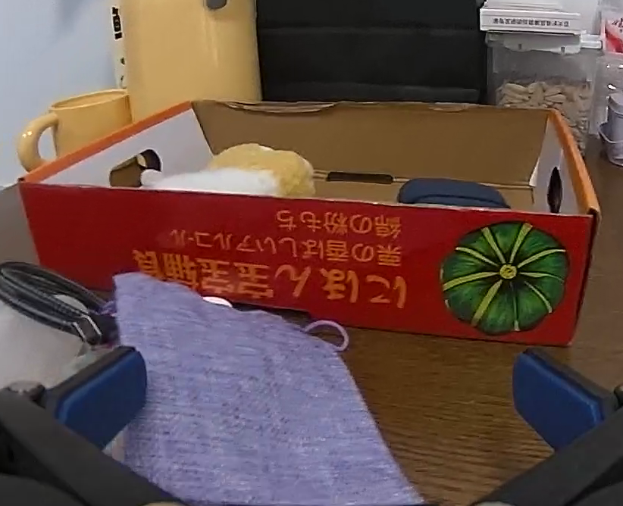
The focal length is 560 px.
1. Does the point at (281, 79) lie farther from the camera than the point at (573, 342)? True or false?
True.
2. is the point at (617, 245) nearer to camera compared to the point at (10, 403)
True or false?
False.
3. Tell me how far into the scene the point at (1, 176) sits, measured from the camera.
Looks like 1.068 metres.
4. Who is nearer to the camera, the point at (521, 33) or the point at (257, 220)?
The point at (257, 220).
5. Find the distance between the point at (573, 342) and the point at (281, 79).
Around 0.470 metres.
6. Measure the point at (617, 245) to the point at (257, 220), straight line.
About 0.248 metres apart.
